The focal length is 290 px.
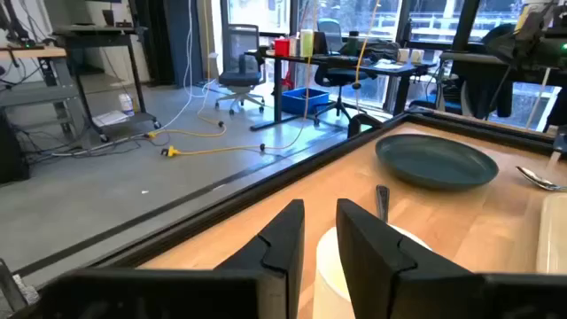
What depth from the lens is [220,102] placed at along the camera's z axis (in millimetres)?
3807

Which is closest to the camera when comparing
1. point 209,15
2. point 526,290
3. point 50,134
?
point 526,290

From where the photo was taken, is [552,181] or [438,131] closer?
[552,181]

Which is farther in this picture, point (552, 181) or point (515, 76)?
point (515, 76)

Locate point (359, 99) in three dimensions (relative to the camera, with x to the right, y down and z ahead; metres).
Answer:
(0.939, -0.808, 3.683)

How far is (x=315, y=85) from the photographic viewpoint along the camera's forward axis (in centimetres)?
366.5

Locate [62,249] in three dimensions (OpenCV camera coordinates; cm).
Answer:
(-112.0, 43.5, 142.0)

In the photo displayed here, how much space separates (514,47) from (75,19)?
4.361 metres

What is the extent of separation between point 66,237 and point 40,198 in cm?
52.9

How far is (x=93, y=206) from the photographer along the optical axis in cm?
173.5

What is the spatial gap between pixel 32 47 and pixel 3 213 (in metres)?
1.249

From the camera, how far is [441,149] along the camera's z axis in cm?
54.7

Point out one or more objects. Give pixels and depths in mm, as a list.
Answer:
- bowl [332, 261]: 183 mm
- plate [436, 162]: 526 mm

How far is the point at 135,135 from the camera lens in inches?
105.94

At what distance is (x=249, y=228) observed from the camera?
360 millimetres

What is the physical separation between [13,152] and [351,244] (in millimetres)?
2612

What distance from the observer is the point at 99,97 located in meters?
3.445

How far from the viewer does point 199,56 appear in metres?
4.314
